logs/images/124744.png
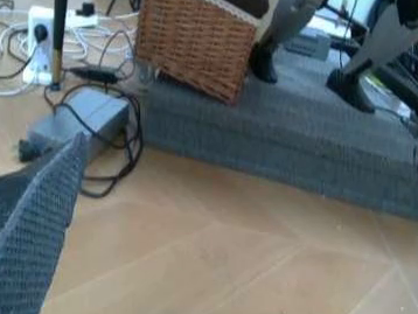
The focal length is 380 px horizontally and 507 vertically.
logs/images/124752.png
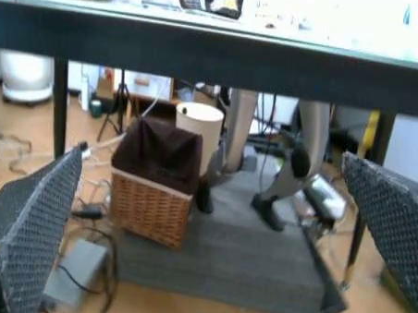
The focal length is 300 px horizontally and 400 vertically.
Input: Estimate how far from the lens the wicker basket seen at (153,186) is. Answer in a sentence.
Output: The depth is 1.057 m.
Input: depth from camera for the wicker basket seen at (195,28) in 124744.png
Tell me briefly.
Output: Close to 0.933 m.
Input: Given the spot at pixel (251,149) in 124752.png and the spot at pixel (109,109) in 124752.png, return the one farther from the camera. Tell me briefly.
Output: The spot at pixel (109,109) in 124752.png, by depth.
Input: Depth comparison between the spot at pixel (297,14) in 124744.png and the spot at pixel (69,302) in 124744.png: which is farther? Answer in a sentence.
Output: That's the spot at pixel (297,14) in 124744.png.
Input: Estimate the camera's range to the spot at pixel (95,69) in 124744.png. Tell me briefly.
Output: 1.228 m, roughly.
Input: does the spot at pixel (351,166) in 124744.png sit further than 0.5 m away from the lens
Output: yes
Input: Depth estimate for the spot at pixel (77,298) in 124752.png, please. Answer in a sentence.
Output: The depth is 0.971 m.
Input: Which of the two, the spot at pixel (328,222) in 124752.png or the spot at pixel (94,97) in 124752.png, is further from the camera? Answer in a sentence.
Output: The spot at pixel (94,97) in 124752.png sits farther back.
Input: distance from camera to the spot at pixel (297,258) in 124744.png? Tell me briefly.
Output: Roughly 0.767 m.
